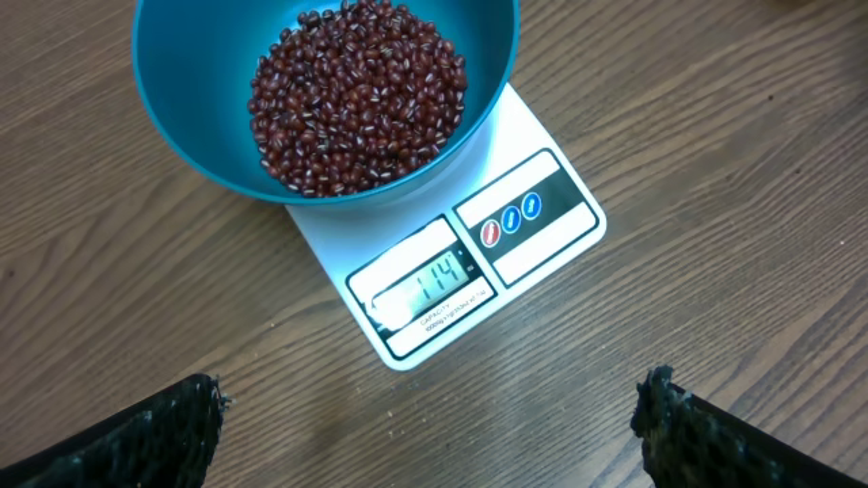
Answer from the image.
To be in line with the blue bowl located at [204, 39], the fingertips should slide 11.7 cm to the left.
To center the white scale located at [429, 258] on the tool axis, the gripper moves 0.3 cm to the left and 4.4 cm down.
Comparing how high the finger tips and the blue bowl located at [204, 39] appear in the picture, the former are lower.
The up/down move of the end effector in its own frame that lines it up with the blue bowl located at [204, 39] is 6.8 cm up.
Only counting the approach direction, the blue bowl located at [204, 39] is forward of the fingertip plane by 17.3 cm.
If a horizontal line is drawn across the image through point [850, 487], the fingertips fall above it.
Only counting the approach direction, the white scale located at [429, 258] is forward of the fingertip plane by 15.0 cm.
